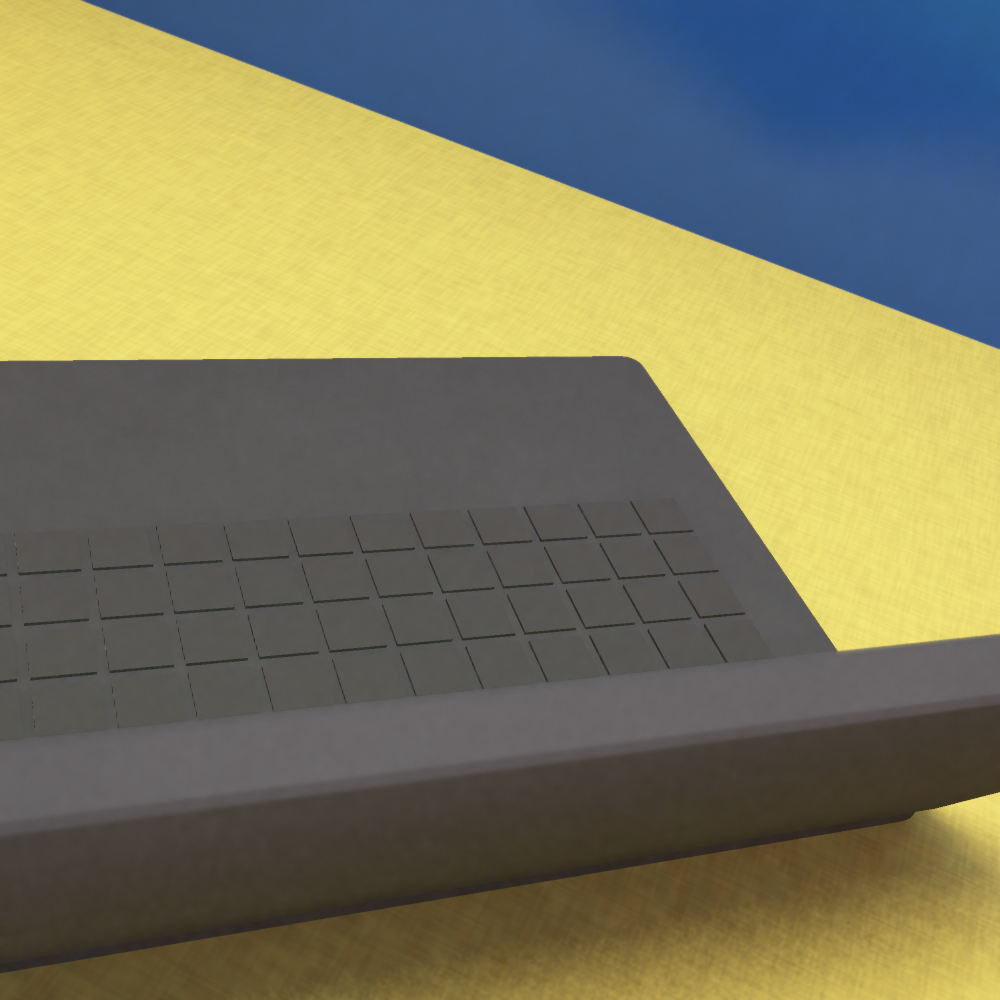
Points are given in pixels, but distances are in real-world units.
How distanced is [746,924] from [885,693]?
0.688 ft

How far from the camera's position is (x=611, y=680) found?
0.450 feet

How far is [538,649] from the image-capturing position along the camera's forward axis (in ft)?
1.246

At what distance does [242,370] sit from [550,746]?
34.2cm

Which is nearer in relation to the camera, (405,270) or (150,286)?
(150,286)

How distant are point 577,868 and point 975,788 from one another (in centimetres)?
9.6

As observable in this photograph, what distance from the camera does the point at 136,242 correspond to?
52.7 centimetres

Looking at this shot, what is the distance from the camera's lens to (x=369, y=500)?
0.416 m

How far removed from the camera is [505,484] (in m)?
0.437

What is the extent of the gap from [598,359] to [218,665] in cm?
21.5

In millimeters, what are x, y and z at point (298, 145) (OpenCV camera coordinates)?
(-92, -163, 622)

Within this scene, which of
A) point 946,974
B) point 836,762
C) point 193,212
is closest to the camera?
point 836,762

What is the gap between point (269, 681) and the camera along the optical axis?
349 millimetres

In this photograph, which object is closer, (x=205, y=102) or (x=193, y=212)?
(x=193, y=212)

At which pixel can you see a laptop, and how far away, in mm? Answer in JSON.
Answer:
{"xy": [403, 588], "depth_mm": 387}

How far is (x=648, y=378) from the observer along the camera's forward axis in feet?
1.661

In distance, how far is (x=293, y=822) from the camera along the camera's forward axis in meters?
0.140

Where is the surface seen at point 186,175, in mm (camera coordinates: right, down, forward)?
(-133, -138, 577)
